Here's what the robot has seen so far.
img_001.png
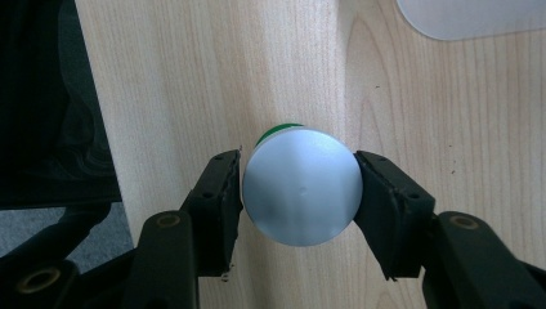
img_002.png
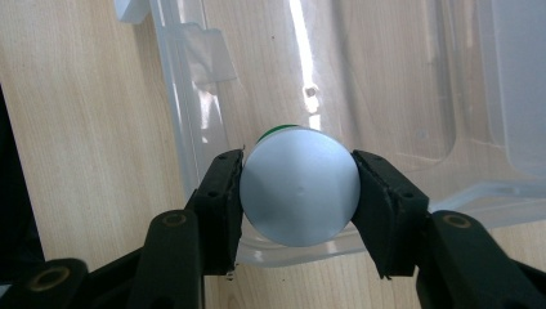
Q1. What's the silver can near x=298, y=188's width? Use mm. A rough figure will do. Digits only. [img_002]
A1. 39

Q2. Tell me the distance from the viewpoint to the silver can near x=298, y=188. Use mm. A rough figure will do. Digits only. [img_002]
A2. 90

